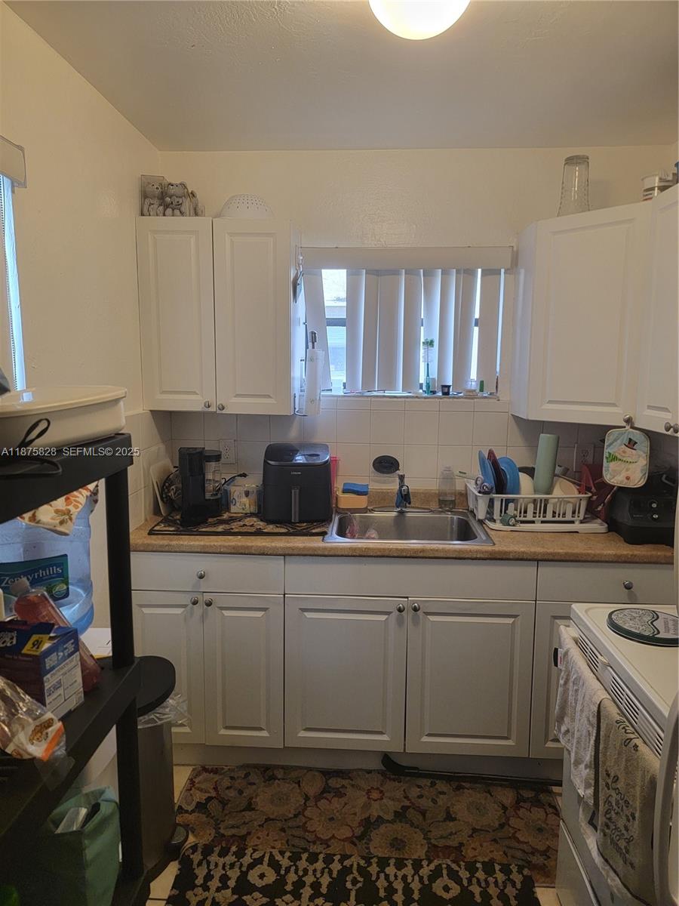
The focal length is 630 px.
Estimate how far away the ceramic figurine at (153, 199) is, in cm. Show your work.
Opposite edges: (151, 177), (151, 217)
Real size ≈ 15.7 cm
Size in pixels = 217 - 177 = 40 px
Distance = focal length × real size / size in pixels = 630 × 15.7 / 40 = 247.3 cm
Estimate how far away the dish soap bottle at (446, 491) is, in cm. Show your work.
Opposite edges: (447, 466), (447, 510)
Real size ≈ 19.5 cm
Size in pixels = 510 - 466 = 44 px
Distance = focal length × real size / size in pixels = 630 × 19.5 / 44 = 279.2 cm
